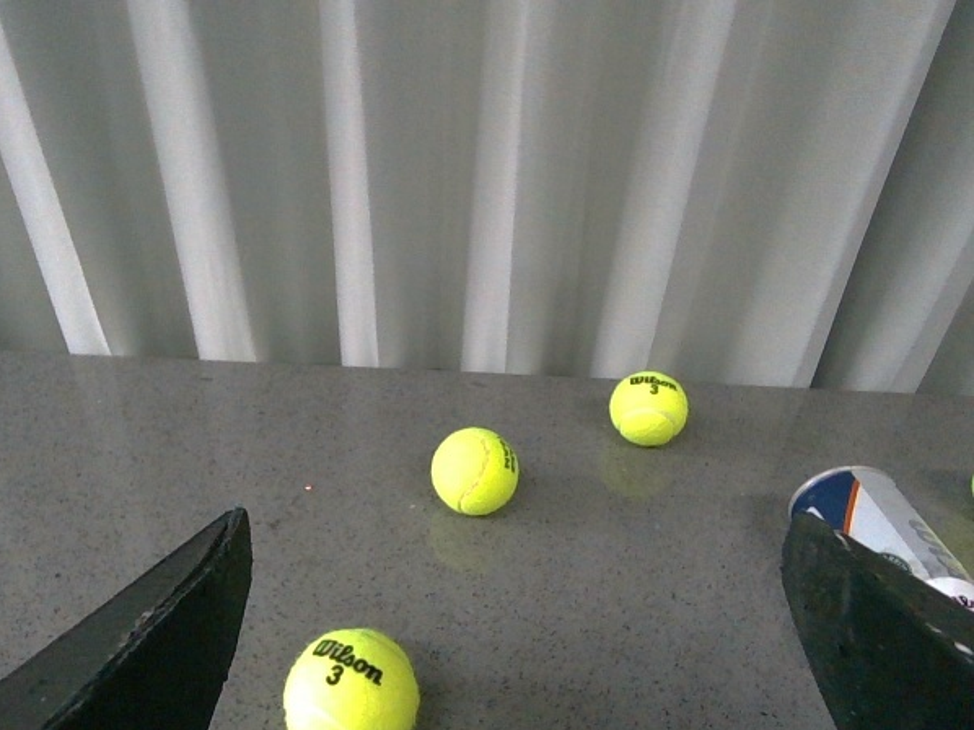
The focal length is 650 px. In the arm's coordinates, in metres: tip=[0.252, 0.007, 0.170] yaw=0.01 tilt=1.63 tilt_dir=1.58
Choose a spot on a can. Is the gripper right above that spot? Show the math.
Can: at (880, 510)
Spot straight below the gripper: below the image
Error right in the image ≈ 0.249 m
Error up in the image ≈ 0.227 m
Image right, in the arm's axes = (cos(yaw), sin(yaw)) = (cos(0.01), sin(0.01)) = (1.000, 0.010)
Image up, in the arm's axes = (-sin(yaw), cos(yaw)) = (-0.010, 1.000)
Move = error right * image right + error up * image up = 0.249 * (1.000, 0.010) + 0.227 * (-0.010, 1.000) = (0.247, 0.229) m
New position = tip + move = (0.252, 0.007) + (0.247, 0.229) = (0.499, 0.236) m
Distance to move = sqrt(0.247^2 + 0.229^2) = 0.337 m
Lined up (within 0.02 m)? 0.337 >= 0.02, so no
